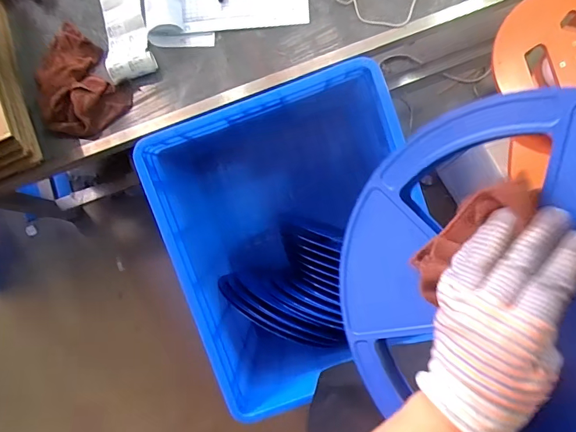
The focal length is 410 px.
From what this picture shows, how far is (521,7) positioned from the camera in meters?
0.701

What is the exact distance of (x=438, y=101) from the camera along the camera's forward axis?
123.9cm

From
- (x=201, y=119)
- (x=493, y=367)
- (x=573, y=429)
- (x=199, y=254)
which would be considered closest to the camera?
(x=493, y=367)

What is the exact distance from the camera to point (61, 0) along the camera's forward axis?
878 mm

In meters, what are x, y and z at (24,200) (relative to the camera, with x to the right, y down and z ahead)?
(-0.696, -0.041, 1.095)

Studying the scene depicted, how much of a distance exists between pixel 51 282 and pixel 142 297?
0.848 feet

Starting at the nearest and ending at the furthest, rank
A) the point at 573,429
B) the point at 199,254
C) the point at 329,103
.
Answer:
the point at 573,429, the point at 199,254, the point at 329,103

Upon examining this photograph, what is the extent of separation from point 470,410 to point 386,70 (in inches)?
45.66

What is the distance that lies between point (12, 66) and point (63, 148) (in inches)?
7.20

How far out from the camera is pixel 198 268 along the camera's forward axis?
86.1 centimetres

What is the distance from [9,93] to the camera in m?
0.769

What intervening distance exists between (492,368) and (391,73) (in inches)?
45.67

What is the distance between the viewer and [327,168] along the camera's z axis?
115.0 centimetres

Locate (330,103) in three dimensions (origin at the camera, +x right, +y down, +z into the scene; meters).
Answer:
(0.113, -0.302, 1.111)

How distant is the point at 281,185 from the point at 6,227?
2.595 ft

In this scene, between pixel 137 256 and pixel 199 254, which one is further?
pixel 137 256

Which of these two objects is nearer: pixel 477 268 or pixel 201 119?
pixel 477 268

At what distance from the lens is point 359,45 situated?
81.1cm

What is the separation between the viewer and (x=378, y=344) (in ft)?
1.319

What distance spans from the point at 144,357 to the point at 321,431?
0.874 meters

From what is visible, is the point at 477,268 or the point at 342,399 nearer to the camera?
the point at 477,268

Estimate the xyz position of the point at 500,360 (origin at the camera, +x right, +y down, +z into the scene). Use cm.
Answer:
(13.0, 8.8, 25.4)

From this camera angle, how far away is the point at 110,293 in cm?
125.0
